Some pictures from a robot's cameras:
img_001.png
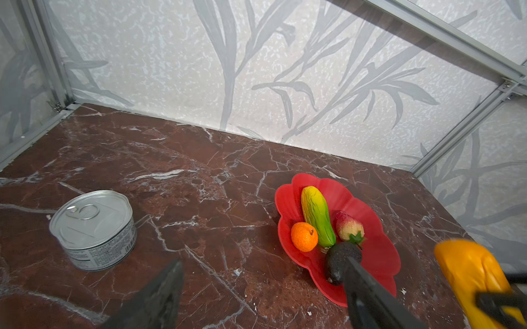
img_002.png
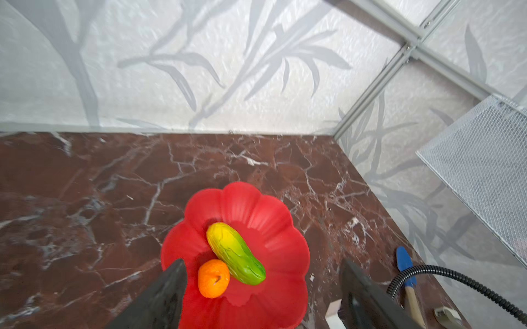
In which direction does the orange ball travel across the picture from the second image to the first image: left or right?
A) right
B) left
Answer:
A
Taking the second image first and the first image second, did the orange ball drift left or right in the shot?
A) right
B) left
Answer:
A
